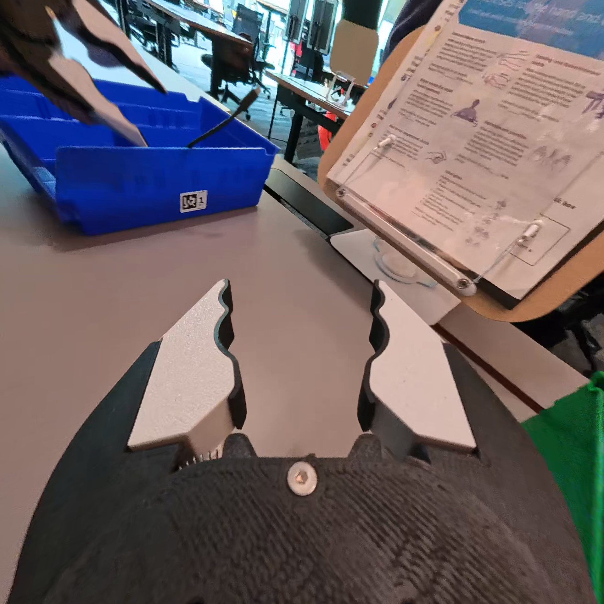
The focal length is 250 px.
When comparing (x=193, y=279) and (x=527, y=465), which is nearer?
(x=527, y=465)

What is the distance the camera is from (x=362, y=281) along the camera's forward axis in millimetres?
410

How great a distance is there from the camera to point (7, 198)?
29.8 centimetres

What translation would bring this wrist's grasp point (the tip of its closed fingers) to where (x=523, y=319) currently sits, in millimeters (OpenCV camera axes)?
(235, 33, 116)

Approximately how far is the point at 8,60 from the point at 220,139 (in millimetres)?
279

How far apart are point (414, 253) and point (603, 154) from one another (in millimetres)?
183

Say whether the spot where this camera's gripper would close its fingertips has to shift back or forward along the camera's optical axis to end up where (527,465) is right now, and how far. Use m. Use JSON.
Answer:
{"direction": "back", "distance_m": 0.097}

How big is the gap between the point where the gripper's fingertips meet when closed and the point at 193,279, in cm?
19.7

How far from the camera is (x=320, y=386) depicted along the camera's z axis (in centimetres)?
25.8

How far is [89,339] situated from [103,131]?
359 millimetres

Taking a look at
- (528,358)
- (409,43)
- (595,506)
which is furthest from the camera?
(528,358)

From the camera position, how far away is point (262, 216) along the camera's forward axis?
17.69 inches

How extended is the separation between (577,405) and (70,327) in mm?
463

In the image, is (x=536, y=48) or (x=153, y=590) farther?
(x=536, y=48)

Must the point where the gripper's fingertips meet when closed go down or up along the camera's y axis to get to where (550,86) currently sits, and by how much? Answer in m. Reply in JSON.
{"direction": "up", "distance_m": 0.205}

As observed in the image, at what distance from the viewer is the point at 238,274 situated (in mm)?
332

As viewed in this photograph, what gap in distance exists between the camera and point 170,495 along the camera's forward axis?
0.047 meters

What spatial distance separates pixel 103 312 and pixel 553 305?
0.445 meters

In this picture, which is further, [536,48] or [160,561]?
[536,48]

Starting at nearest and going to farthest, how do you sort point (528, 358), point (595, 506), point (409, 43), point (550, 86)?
1. point (595, 506)
2. point (550, 86)
3. point (409, 43)
4. point (528, 358)

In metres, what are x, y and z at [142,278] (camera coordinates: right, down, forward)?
(-0.176, -0.026, 0.280)

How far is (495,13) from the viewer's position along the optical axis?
281 mm

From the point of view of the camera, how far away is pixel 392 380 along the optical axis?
0.244 ft

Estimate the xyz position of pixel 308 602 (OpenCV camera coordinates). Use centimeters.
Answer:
(0.1, 4.3, 3.6)

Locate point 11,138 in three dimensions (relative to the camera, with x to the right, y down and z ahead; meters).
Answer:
(-0.325, -0.183, 0.284)

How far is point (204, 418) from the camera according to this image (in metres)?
0.064

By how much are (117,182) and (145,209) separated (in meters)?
0.048
